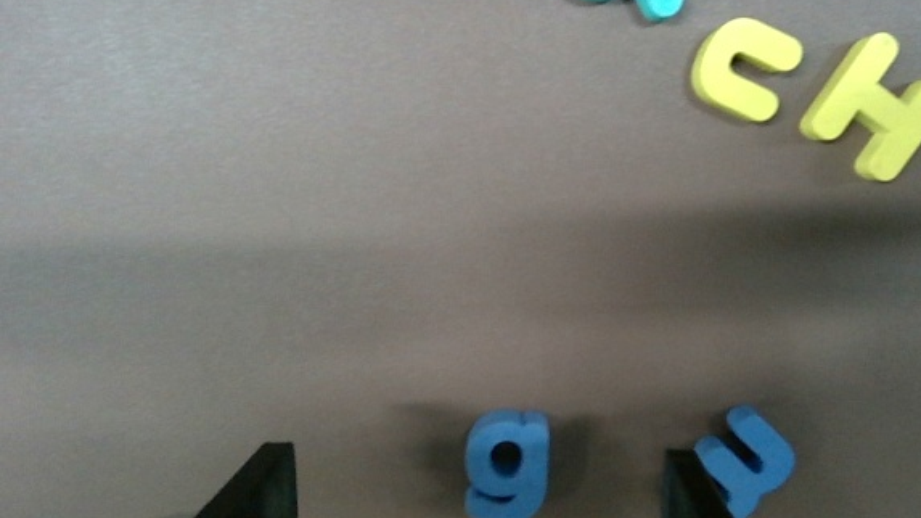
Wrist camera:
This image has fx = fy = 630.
What planar move lines the claw up with the yellow letter @ (756, 42), no forward motion (centimetres)? No need to be exact. Tell me briefly.
7cm right and 11cm up, roughly.
